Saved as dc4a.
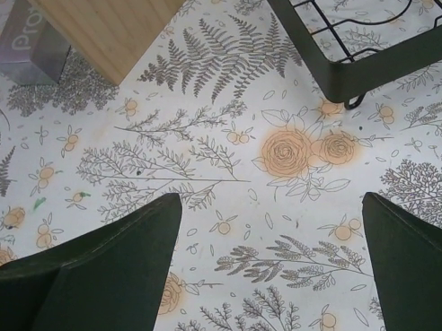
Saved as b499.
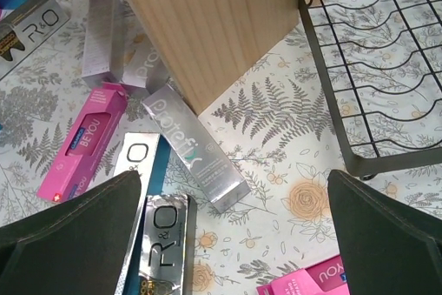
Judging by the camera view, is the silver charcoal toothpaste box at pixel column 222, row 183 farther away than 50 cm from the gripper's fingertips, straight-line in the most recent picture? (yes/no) No.
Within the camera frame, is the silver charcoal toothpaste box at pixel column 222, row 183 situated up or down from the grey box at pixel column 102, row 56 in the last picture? Down.
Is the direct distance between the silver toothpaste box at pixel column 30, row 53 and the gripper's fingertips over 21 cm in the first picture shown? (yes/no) Yes.
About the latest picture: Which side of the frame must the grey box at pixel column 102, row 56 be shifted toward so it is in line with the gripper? Right.
